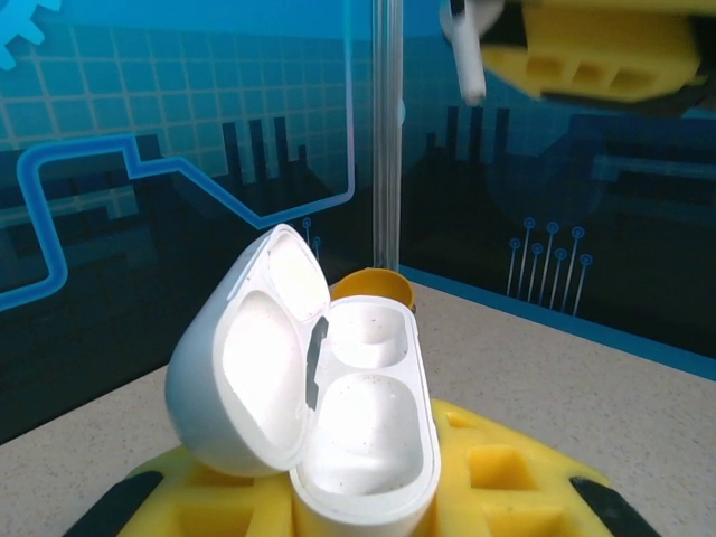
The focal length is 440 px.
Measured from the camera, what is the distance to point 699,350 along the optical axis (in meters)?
0.58

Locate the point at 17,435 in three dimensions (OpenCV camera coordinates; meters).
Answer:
(-0.371, 0.183, 0.469)

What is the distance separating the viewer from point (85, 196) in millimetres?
466

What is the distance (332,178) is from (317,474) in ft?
2.32

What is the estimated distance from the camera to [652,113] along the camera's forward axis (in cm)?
12.5

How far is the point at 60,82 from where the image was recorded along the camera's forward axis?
426 mm

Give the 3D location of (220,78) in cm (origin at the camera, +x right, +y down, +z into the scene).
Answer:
(-17.4, -24.0, 55.0)

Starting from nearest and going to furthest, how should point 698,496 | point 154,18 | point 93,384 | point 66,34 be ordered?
point 698,496 < point 66,34 < point 154,18 < point 93,384

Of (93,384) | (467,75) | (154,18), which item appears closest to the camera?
(467,75)

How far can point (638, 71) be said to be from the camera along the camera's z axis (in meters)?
0.11

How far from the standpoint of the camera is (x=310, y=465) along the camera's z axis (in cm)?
6.2

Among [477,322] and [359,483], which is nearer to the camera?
[359,483]

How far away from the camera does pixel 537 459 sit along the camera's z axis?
0.215 feet

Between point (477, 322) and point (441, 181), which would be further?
point (441, 181)

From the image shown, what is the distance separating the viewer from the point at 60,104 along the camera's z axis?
0.43m

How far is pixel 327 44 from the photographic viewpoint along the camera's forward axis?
0.67 meters

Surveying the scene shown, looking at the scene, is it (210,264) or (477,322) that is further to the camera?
(477,322)

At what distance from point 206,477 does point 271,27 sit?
0.64 meters

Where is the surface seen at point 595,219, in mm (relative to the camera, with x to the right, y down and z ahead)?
(341, -69, 620)

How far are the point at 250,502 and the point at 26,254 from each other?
19.74 inches

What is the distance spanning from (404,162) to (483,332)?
0.35 m

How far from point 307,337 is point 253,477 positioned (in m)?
0.03

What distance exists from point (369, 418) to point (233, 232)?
1.910ft
